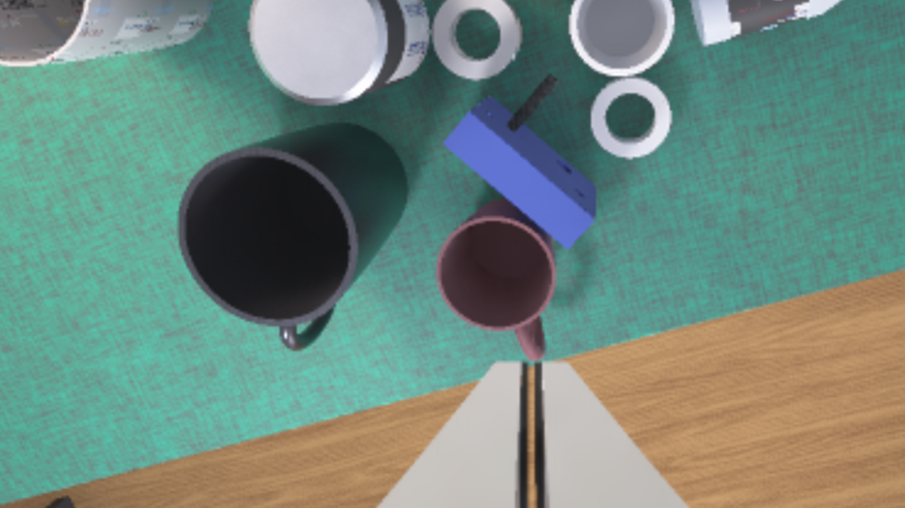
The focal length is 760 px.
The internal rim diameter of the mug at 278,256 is 3.6 inches.
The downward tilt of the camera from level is 69 deg.
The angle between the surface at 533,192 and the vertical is 90 deg.
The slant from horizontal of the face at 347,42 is 0 deg.
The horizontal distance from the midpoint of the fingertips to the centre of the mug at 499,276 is 3.7 inches.
